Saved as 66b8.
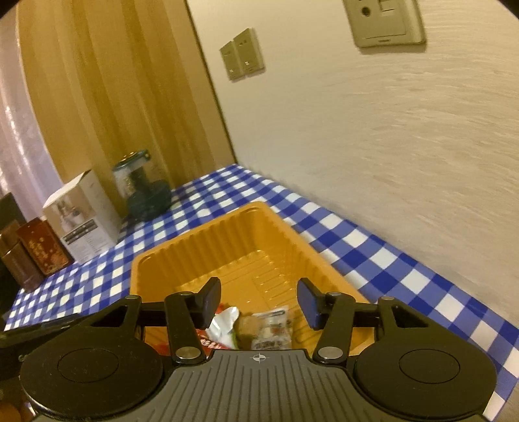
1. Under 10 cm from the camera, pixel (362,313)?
Yep.
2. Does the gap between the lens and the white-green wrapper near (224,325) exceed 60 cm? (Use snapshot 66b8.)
Nope.
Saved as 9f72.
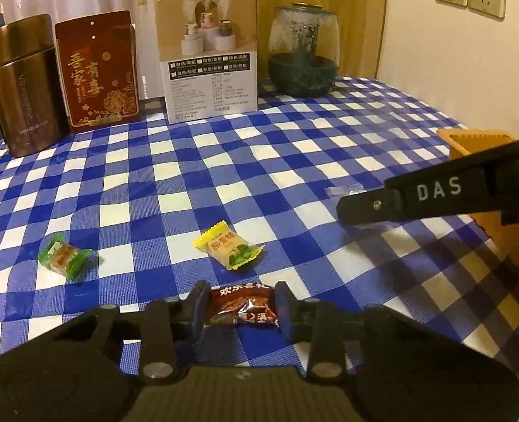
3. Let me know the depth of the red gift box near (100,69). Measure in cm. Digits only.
31.3
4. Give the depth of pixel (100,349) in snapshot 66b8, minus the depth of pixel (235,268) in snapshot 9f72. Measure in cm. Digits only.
-13.7
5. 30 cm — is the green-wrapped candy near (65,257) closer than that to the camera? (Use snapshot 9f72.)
Yep.
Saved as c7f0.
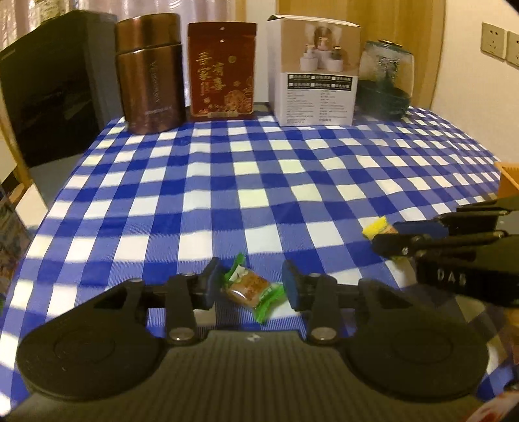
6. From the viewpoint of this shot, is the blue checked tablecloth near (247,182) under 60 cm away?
Yep.
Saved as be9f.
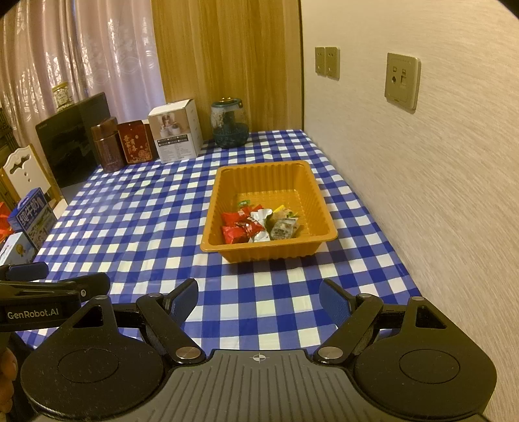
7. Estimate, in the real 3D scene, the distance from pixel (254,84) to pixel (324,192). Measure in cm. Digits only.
50.4
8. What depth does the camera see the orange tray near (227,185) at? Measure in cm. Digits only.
56.2
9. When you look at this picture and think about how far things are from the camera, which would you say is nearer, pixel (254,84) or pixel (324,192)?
pixel (324,192)
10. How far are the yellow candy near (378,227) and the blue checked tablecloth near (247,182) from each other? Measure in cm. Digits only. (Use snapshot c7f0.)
14.0
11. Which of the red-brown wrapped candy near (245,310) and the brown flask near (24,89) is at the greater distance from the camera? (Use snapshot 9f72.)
brown flask
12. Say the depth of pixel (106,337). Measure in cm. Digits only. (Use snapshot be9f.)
5.5
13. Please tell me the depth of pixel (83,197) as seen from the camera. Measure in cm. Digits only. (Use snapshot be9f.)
66.3
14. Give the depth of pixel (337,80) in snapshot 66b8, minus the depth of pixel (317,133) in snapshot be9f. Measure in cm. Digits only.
-51.3
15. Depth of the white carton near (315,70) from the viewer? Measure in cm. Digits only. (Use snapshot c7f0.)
32.4
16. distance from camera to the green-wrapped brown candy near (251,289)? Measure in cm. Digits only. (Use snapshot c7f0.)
14.5
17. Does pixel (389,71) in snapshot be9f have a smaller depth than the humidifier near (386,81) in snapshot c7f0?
Yep.
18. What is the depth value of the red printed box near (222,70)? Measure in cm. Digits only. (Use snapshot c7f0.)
33.5
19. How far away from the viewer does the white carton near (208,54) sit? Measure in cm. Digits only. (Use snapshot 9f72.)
33.5
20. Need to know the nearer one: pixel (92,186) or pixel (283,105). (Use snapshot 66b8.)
pixel (283,105)
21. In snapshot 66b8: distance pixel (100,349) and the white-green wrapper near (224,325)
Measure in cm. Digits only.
19.8
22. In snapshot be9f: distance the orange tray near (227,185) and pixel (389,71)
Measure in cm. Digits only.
42.4
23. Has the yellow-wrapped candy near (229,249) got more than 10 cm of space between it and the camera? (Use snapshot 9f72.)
Yep.
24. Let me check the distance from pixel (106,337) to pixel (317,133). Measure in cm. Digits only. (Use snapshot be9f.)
82.2
